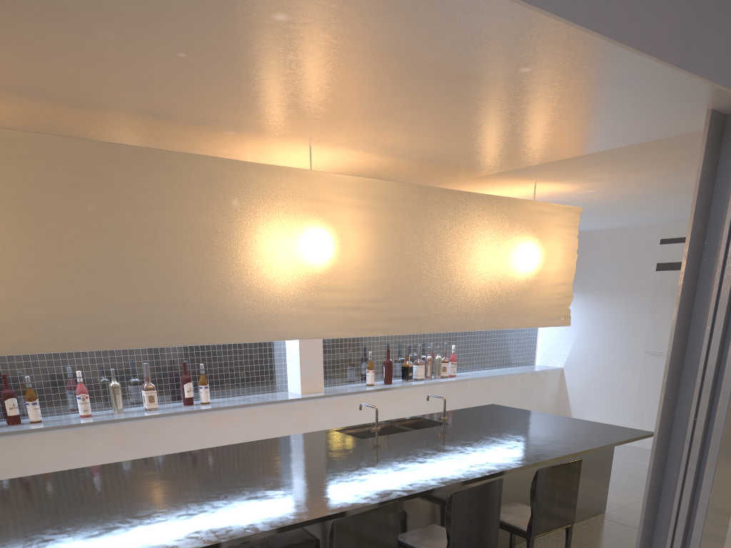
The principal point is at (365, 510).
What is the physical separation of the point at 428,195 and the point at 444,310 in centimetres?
33

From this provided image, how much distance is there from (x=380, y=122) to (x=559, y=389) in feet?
9.40

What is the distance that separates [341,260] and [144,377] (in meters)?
1.16

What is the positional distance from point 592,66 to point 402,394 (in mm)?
2115

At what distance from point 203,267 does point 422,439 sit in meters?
1.00

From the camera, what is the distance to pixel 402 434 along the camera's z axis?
222cm

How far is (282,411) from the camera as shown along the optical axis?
270 cm

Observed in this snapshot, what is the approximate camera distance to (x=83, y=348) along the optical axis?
1.30 meters

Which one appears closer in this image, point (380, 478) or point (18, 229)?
point (18, 229)

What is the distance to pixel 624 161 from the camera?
5.62 feet

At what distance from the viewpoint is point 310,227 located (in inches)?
60.7

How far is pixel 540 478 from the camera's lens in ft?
5.31

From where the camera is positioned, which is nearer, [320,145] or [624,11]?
[624,11]

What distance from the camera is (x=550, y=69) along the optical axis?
1.02m

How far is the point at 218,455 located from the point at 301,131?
0.96 meters

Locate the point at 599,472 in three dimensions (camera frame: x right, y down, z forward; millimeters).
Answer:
(937, -153, 2355)

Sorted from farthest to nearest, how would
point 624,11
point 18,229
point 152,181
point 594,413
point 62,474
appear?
point 594,413 > point 62,474 > point 152,181 > point 18,229 > point 624,11

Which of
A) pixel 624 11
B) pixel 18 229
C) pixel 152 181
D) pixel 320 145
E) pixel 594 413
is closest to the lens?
pixel 624 11

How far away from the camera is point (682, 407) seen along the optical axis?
1.48 m

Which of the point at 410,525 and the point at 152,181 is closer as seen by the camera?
the point at 152,181

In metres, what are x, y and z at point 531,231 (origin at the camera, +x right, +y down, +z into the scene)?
(0.57, -0.96, 2.03)

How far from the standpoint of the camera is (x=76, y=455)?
223 centimetres

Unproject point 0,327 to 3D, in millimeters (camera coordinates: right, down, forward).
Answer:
(-746, -372, 1200)
